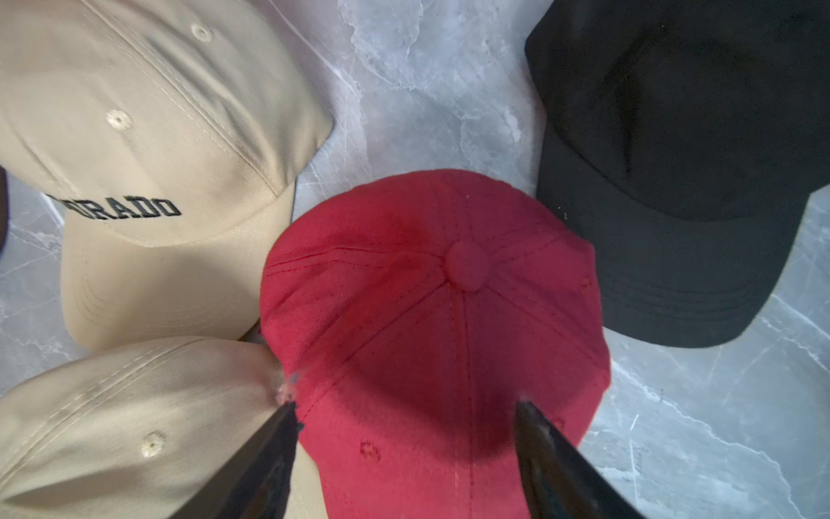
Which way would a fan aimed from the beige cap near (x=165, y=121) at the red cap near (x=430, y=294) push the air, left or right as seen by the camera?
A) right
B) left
A)
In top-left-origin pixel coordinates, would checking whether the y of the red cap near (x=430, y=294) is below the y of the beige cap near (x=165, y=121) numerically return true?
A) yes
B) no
B)
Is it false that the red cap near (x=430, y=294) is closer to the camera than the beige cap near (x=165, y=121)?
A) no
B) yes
A)
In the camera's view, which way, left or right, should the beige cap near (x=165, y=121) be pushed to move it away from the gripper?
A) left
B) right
A)
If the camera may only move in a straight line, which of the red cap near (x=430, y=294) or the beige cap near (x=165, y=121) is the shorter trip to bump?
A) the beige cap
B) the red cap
B)
